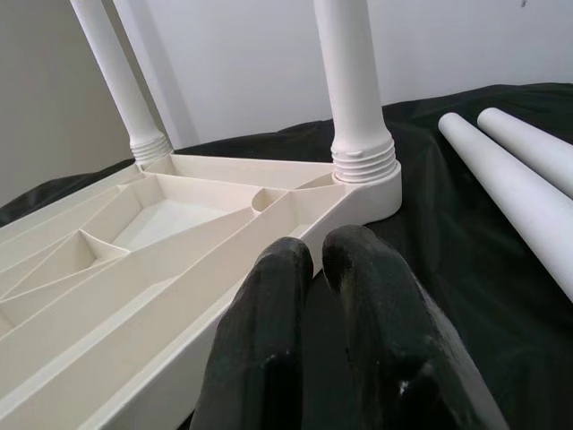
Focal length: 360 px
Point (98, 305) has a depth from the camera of 0.225 m.
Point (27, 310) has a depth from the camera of 0.222 m.
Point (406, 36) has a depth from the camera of 0.435 m.
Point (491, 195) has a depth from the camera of 0.225 m.
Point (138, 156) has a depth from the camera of 0.402 m.
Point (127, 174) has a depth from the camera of 0.394 m.
